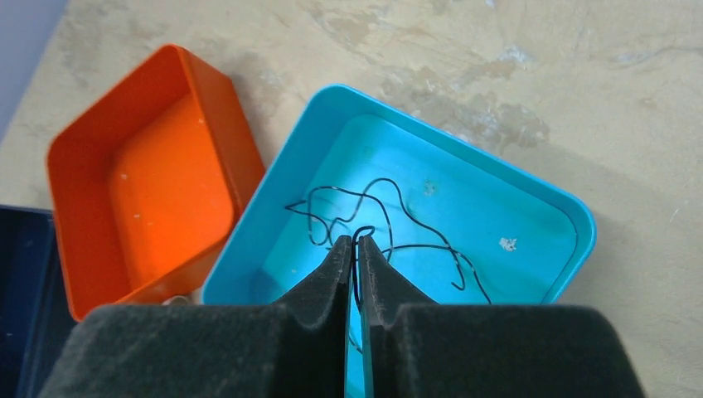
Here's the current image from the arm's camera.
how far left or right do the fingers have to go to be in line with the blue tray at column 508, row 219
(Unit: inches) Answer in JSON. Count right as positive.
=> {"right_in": 3.9}
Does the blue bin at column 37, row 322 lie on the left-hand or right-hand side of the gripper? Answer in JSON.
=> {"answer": "left"}
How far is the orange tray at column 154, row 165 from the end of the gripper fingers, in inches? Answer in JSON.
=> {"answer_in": 11.9}
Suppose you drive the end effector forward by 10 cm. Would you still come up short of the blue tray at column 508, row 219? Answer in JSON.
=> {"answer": false}
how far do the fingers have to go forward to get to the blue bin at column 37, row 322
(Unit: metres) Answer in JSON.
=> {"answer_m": 0.033}
